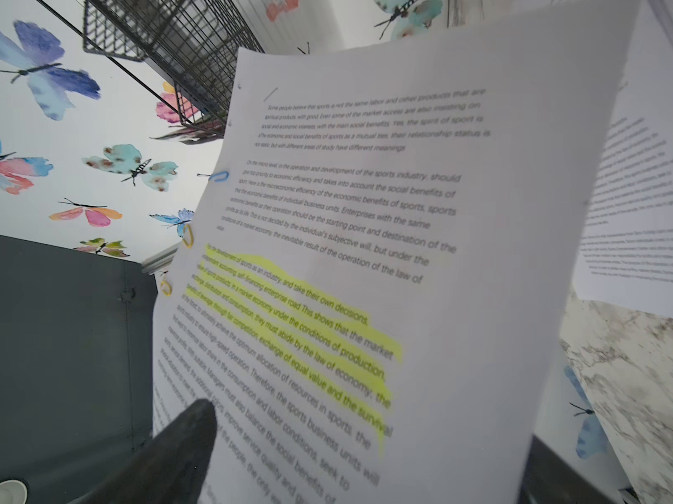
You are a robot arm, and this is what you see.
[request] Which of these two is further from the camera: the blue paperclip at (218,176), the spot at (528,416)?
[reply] The blue paperclip at (218,176).
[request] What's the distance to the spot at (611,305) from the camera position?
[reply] 30.7 cm.
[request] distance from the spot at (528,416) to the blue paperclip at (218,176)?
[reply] 19.2 cm.
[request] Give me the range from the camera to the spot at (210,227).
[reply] 17.5 cm.
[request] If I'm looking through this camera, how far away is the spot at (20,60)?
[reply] 38.9 cm.
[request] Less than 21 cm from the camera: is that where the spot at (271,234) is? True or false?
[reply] True.
